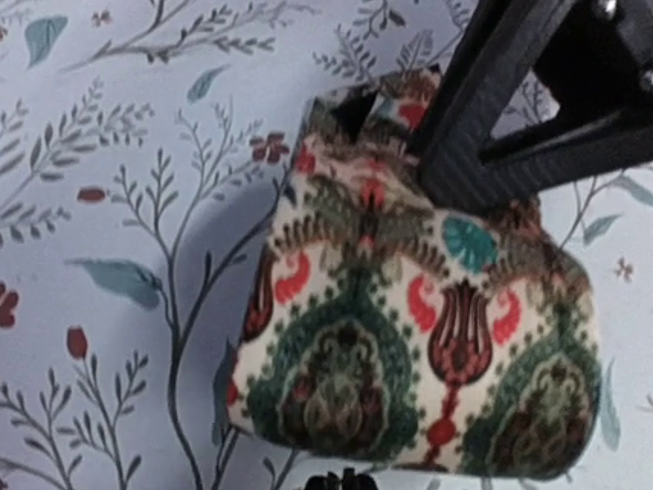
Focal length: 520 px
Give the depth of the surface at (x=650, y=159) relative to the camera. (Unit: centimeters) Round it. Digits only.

12

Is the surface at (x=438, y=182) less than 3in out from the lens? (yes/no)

No

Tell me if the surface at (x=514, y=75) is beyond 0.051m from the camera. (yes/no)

Yes

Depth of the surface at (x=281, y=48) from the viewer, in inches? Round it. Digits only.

8

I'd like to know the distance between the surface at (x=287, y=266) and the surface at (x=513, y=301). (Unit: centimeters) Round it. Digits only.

4

